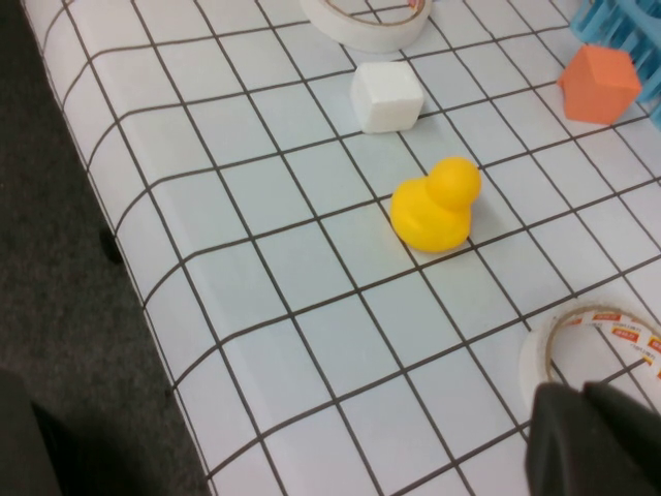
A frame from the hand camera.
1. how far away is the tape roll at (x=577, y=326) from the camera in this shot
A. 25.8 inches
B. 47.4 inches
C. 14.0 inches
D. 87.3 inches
C.
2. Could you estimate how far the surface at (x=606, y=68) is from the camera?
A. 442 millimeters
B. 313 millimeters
A.
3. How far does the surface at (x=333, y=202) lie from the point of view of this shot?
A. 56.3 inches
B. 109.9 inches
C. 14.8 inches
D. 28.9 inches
C.
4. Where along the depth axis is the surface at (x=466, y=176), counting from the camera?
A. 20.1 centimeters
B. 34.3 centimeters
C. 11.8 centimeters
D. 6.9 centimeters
B.
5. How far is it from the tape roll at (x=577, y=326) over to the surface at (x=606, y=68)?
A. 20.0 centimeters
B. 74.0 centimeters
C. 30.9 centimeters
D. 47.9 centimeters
A.
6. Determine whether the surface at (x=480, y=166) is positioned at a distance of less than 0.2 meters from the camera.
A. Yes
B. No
B.
